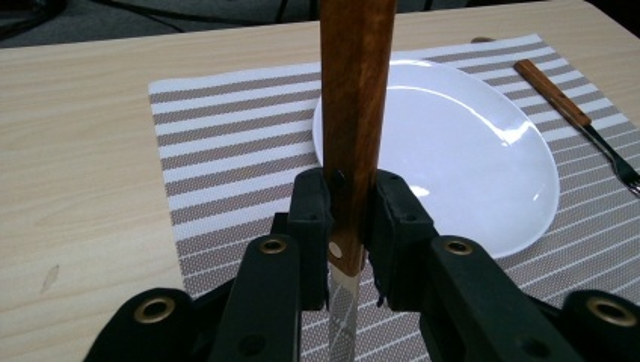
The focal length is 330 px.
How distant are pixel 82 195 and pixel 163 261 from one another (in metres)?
0.076

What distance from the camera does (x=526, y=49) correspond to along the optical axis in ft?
1.266

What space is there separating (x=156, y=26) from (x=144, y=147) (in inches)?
51.89

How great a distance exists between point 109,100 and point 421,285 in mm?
282

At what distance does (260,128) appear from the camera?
0.266 metres

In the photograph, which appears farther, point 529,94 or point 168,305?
point 529,94

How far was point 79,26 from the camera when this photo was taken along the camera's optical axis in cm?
123.5

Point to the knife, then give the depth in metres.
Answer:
[355,113], 0.077 metres

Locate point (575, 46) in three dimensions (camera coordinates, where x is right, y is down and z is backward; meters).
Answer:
(0.319, -0.169, -0.406)

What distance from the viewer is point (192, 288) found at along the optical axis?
0.194m

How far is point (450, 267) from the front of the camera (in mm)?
64

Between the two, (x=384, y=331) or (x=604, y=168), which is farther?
(x=604, y=168)

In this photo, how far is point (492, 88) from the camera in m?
0.305

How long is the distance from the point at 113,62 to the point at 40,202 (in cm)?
14.0

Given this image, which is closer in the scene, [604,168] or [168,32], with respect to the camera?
[604,168]

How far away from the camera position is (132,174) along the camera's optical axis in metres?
0.230

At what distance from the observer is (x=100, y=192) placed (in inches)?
8.64

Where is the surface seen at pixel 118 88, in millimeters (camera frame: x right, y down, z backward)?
(-167, -77, -270)
